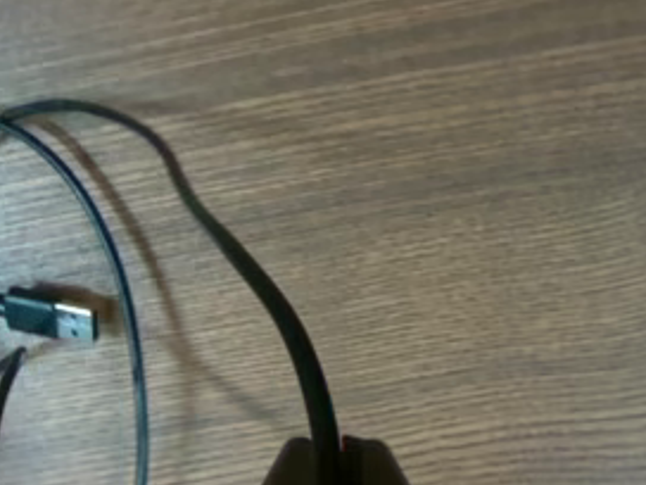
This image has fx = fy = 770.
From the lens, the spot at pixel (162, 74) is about 24.4 cm away.
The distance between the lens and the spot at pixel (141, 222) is 24.7 cm.
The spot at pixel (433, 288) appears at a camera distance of 24.2 cm.
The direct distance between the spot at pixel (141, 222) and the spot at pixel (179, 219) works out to 1.2 cm.
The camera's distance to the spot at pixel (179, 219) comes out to 24.7 cm.
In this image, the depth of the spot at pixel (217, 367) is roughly 24.8 cm.
